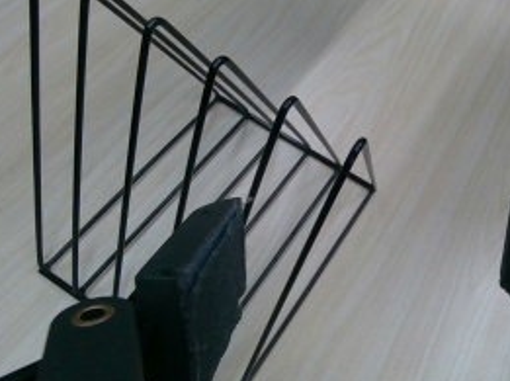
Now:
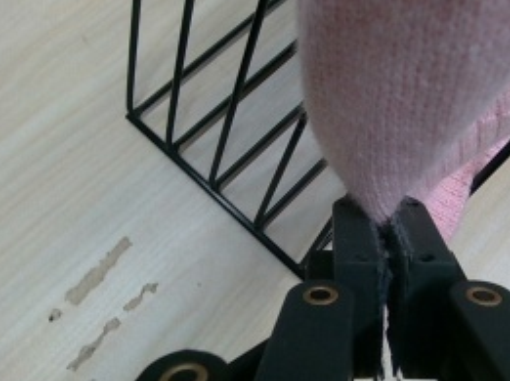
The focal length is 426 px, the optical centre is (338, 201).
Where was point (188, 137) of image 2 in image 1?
[92, 281]
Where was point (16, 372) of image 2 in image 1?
out of view
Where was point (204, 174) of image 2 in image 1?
hidden
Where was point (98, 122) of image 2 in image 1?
[14, 278]
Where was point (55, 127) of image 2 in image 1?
out of view
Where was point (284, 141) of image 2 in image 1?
hidden
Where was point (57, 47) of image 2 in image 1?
out of view
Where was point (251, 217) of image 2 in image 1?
hidden
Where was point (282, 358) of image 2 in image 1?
on the gripper
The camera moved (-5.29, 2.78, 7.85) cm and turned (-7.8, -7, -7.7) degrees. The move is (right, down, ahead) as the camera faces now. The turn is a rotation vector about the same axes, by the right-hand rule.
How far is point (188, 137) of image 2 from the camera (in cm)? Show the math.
Match in image 1: (92, 281)
Lens distortion: small
Without the rotation = (92, 281) rotated by (7.8, 7, 7.7) degrees = (155, 191)
Shift in y = 191 − 137 = 54 px
Pixels from centre = 191 − 201 = -10 px
Depth = (focal length × move down − pixels from centre × move ahead) / shift = (426 × 2.78 − (-10) × 7.85) / 54 = (1184.28 − (-78.5)) / 54 = 1262.78 / 54 = 23.4 cm
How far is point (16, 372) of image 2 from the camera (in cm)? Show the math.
Match in image 1: out of view, so can't triangulate
Depth ≈ 19.2 cm
